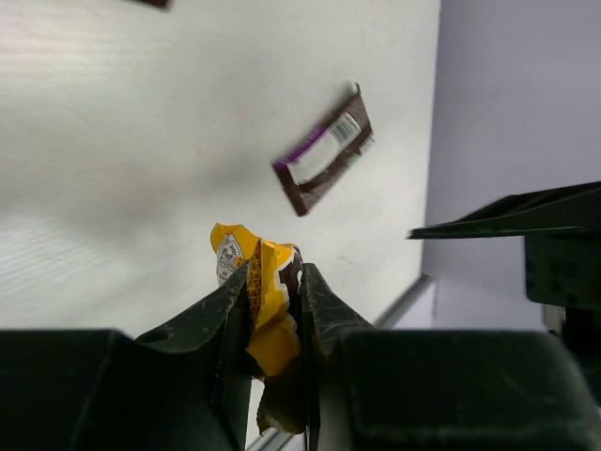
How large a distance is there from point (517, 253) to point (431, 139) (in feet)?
0.761

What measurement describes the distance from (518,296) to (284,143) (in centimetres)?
52.1

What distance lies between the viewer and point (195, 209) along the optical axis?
0.258 m

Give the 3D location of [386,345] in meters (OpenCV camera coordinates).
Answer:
(0.009, 0.011, 0.034)

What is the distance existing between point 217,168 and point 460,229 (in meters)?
0.167

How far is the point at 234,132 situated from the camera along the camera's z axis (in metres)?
0.267

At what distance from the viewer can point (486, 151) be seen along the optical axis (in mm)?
551

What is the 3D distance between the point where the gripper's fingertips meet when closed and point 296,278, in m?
0.029

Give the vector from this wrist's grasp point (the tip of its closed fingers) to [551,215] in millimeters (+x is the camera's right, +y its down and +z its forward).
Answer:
(116, -23, 8)

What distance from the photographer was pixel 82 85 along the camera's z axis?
18.7 centimetres

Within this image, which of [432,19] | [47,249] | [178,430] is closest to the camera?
[178,430]

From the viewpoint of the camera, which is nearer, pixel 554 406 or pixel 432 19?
pixel 554 406

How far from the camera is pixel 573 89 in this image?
46.1cm

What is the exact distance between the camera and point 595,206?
0.151 meters

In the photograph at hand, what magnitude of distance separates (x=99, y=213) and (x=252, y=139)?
123 millimetres

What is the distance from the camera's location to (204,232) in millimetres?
268

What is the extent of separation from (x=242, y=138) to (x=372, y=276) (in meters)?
0.296

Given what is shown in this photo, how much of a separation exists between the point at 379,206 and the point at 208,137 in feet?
0.891

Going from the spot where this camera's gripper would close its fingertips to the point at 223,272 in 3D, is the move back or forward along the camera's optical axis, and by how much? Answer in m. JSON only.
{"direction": "forward", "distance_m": 0.025}

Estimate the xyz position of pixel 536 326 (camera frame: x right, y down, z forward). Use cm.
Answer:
(40.7, 16.3, 61.0)

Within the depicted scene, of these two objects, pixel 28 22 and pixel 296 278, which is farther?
pixel 28 22

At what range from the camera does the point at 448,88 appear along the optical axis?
55.0 cm

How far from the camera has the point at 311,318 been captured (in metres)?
0.090

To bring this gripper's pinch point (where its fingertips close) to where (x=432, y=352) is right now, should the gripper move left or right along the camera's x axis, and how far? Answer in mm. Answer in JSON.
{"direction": "right", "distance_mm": 18}

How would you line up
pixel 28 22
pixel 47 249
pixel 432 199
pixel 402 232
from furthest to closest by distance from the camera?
pixel 432 199
pixel 402 232
pixel 47 249
pixel 28 22

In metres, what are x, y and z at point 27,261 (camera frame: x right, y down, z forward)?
(-0.136, 0.017, 0.187)

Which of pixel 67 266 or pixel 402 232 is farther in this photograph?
pixel 402 232
